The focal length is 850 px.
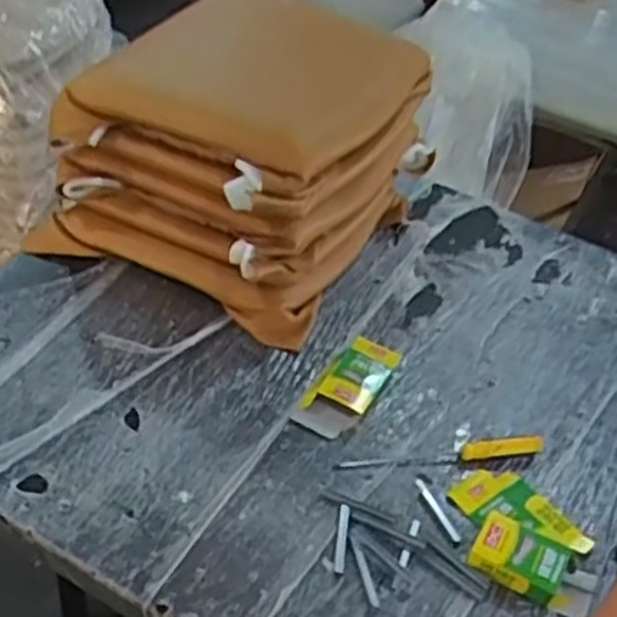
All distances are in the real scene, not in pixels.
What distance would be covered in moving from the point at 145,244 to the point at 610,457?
77.5cm

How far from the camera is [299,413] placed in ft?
3.931

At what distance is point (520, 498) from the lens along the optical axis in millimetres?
1141

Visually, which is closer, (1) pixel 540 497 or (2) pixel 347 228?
(1) pixel 540 497

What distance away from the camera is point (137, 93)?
1.255m

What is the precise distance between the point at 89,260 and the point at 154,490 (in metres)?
0.482

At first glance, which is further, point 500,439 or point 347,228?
point 347,228

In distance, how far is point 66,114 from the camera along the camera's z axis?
1298 millimetres

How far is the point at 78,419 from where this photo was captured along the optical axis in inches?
44.91

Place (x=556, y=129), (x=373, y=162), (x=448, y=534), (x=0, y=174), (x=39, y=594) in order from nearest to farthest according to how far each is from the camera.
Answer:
(x=448, y=534) → (x=373, y=162) → (x=39, y=594) → (x=0, y=174) → (x=556, y=129)

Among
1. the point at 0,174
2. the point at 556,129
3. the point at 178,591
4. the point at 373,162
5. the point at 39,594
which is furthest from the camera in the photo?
the point at 556,129

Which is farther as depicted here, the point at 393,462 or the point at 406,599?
the point at 393,462

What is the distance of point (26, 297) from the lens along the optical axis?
1305 millimetres

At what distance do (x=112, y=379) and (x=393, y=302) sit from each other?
0.466 m

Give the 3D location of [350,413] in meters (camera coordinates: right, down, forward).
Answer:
(0.059, 0.151, 1.213)

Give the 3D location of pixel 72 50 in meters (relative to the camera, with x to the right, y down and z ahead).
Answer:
(-0.566, -0.609, 2.081)

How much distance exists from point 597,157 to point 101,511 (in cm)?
186.0

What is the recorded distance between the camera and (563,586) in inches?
41.13

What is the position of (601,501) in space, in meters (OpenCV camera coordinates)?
(0.396, 0.263, 1.166)

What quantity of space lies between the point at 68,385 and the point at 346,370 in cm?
40.0

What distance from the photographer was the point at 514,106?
85.77 inches

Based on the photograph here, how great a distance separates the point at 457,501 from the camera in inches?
44.72

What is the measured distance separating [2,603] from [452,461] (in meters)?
1.019
